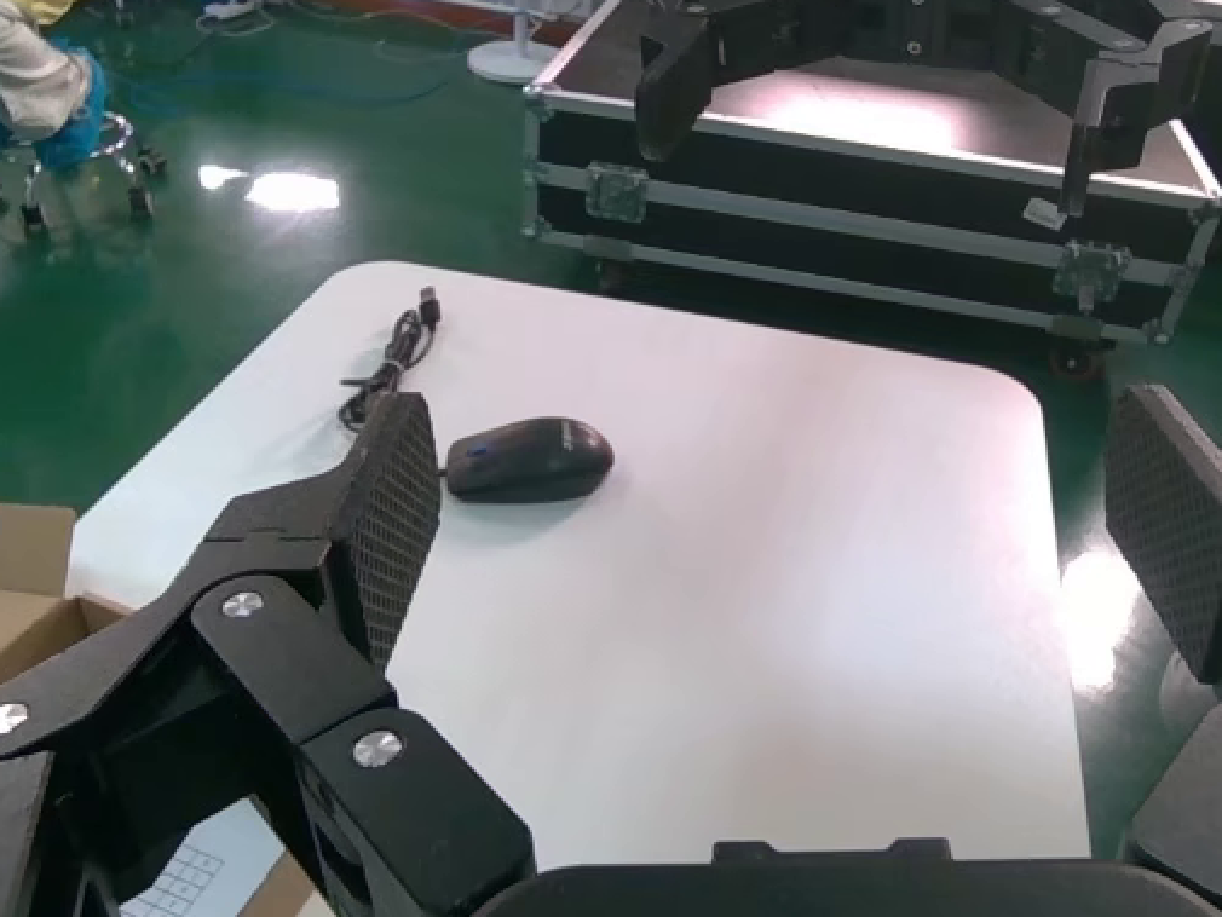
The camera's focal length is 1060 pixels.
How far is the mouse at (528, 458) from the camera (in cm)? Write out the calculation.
Real span ≈ 4.9 cm
Edge pixels: (528, 422), (528, 502)
Span in pixels = 502 − 422 = 80 px
Depth = focal length × real span / span in pixels = 1060 × 4.9 / 80 = 64.9 cm
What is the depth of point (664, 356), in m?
0.784
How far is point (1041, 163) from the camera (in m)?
1.713
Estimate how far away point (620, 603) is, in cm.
58.7
